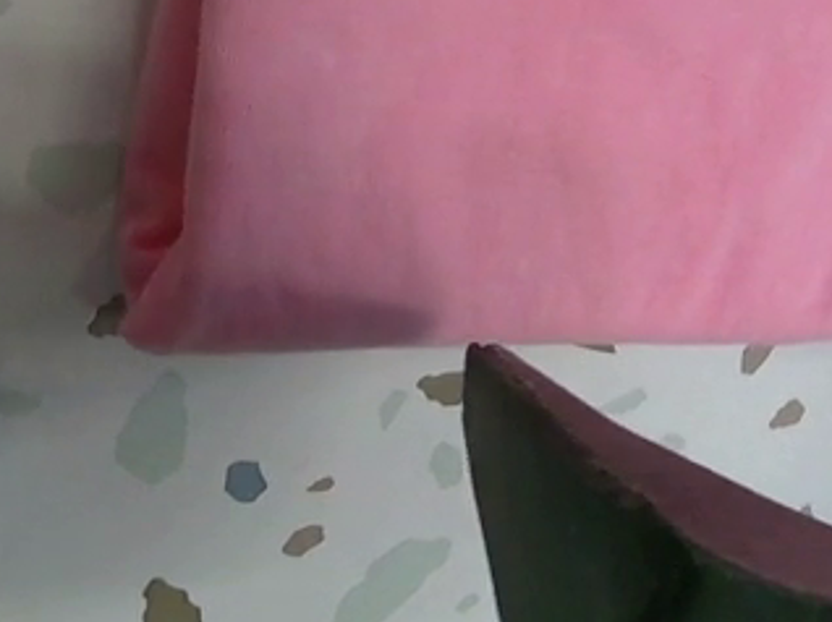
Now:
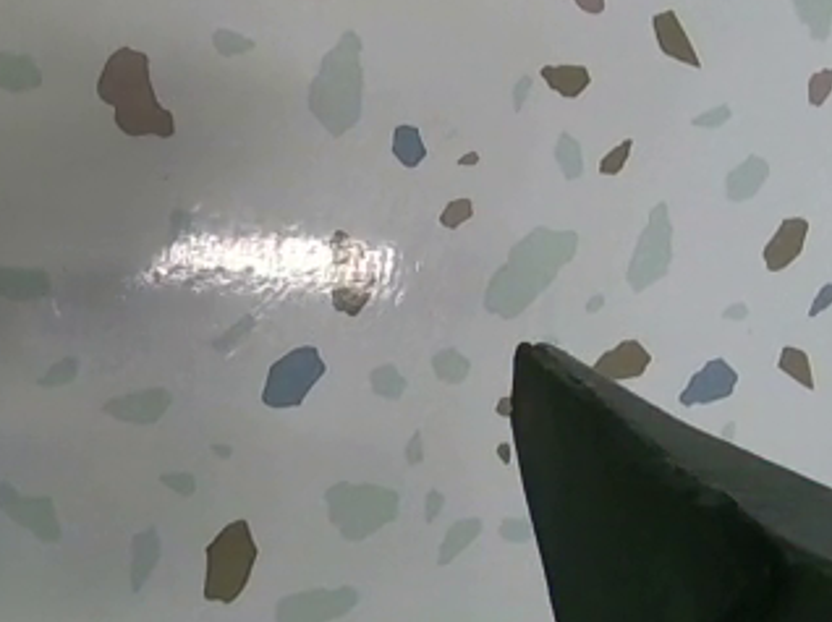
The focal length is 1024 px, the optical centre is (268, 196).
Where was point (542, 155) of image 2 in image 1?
[415, 467]
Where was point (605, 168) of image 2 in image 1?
hidden
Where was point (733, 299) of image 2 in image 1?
hidden
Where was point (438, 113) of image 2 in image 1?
[285, 443]
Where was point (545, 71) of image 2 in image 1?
[423, 382]
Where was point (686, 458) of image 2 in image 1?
on the gripper
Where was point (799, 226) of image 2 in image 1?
hidden
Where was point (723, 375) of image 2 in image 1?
out of view
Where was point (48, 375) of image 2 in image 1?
out of view
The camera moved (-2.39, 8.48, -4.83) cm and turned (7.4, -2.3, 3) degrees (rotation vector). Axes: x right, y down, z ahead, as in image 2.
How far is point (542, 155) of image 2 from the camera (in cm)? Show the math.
Match in image 1: (415, 467)
Lens distortion: small
With the camera's turn undone = (415, 467) rotated by (-7.4, 2.3, -3) degrees = (483, 607)
Parallax in y = 607 - 155 = 452 px
Pixels from centre = 607 - 196 = 411 px
Depth = (focal length * move down - pixels from centre * move ahead) / parallax = (1024 * 8.48 - 411 * (-4.83)) / 452 = (8683.52 - (-1985.13)) / 452 = 10668.65 / 452 = 23.6 cm
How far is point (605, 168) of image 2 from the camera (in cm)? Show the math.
Match in image 1: hidden, so can't triangulate
Estimated depth ~ 24.2 cm
